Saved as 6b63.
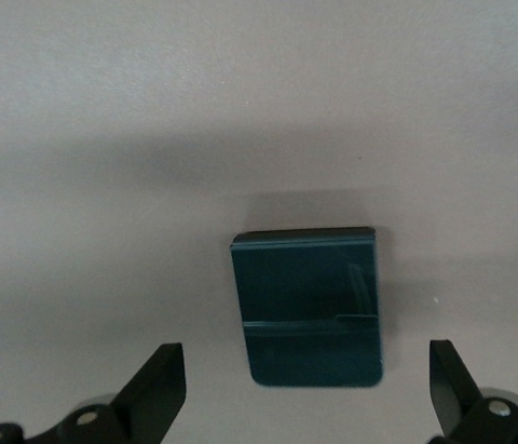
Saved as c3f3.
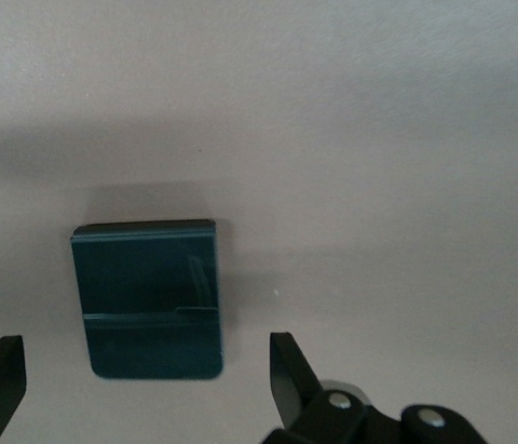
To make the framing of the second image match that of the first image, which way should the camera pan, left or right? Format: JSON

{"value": "left"}

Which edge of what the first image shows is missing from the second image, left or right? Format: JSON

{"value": "left"}

